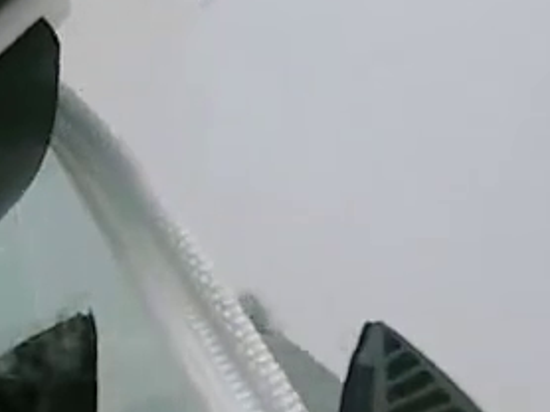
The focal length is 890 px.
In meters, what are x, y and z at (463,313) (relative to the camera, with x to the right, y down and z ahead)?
(0.108, 0.062, 0.538)

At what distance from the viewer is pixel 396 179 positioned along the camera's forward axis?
566 mm

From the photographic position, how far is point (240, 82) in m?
0.65

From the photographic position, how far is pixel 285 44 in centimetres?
62.2

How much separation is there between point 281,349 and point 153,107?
22.5 centimetres

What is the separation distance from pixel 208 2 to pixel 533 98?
10.37 inches

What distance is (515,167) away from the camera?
521 millimetres

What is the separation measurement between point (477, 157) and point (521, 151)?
0.084ft

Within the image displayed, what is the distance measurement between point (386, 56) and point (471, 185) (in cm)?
10.0

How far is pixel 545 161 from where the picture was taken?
511 millimetres

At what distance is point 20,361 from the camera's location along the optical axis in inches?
4.44

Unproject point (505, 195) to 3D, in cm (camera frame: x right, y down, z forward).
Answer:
(12.9, -0.7, 52.4)

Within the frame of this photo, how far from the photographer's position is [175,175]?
68.3 cm

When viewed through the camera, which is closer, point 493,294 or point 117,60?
point 493,294

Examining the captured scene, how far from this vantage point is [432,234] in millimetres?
551

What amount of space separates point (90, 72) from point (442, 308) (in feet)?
1.22

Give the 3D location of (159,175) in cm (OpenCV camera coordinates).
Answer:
(-9.0, -2.4, 69.4)

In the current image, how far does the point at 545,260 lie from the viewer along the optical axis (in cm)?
50.9

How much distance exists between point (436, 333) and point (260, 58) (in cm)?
22.7
